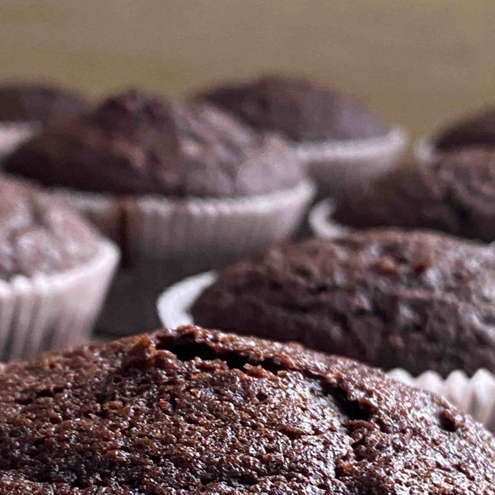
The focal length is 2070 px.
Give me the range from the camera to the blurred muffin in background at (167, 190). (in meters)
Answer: 0.410 m
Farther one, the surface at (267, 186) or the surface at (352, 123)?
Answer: the surface at (352, 123)
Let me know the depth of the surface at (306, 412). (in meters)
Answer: 0.226 m
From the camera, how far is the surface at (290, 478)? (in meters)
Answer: 0.218 m
